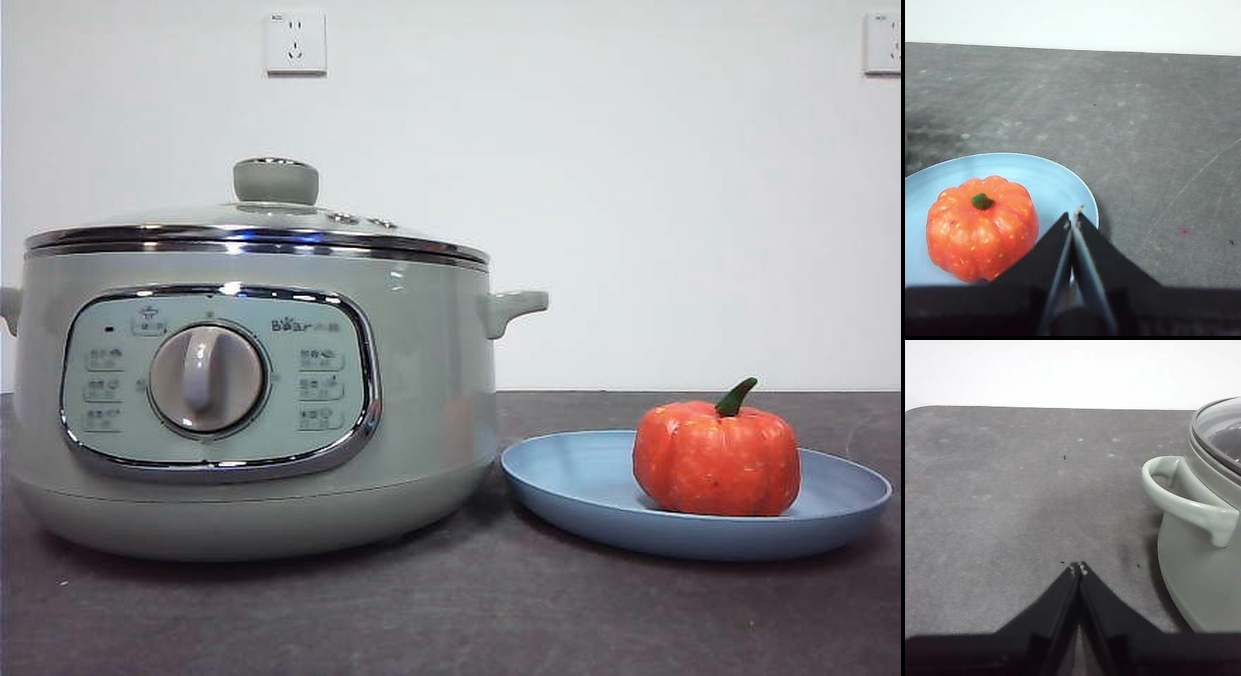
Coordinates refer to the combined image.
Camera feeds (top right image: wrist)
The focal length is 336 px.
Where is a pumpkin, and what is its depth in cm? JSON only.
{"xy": [981, 226], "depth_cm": 22.4}
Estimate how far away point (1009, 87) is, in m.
0.580
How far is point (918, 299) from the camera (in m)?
0.054
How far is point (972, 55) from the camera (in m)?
0.741
